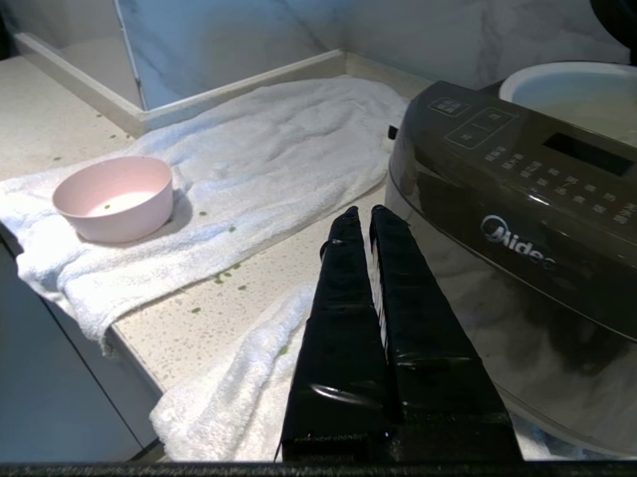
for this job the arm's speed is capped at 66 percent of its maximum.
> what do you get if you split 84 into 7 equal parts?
each part is 12.
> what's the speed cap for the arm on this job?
the arm is capped at 66 percent of its maximum speed.
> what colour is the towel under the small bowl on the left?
white
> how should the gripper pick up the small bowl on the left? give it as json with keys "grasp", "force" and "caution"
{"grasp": "pinch the rim with one finger inside and one outside", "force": "gentle", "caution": "lift straight up so the cloth doesn't get dragged along"}
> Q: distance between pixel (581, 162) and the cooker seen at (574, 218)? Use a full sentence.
In the real scene, pixel (581, 162) and the cooker seen at (574, 218) are separated by 1.6 in, point to point.
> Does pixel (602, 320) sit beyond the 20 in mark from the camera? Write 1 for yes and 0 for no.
0
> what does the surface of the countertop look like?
it's a pale surface with lots of small speckles in it.
